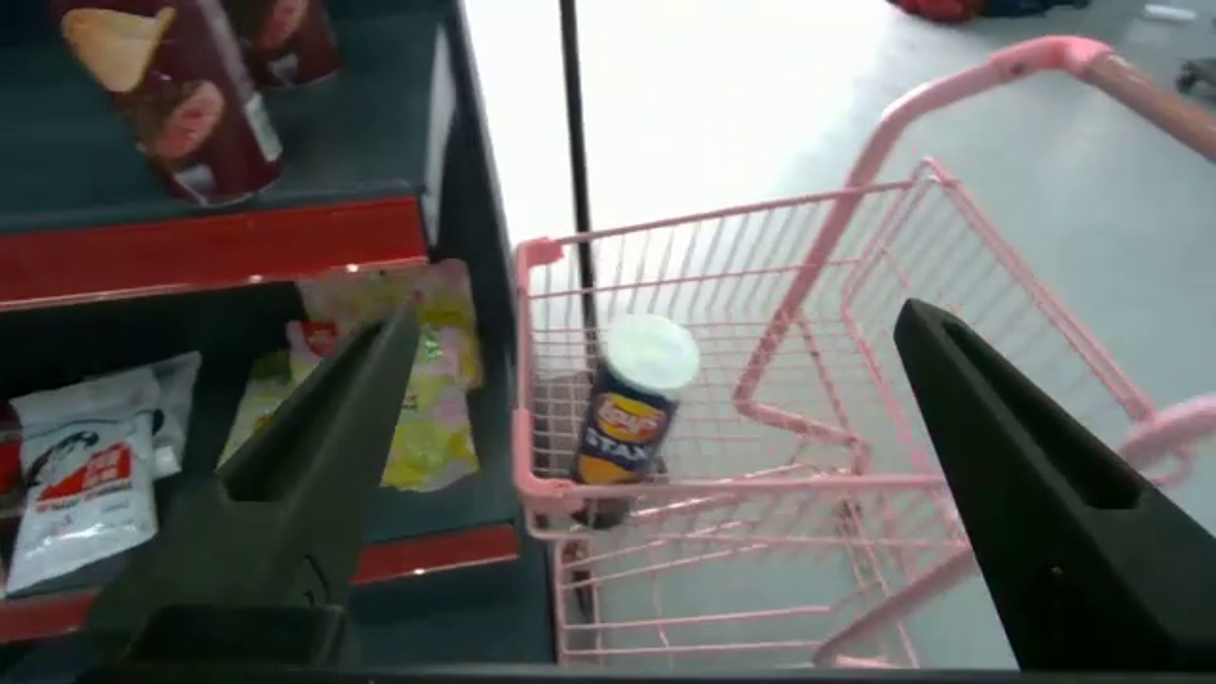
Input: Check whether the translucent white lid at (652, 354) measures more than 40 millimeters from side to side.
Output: yep
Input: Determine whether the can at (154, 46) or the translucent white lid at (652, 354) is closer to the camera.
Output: the can
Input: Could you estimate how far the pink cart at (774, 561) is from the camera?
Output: 114 centimeters
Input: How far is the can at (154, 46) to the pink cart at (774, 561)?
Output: 113 centimeters
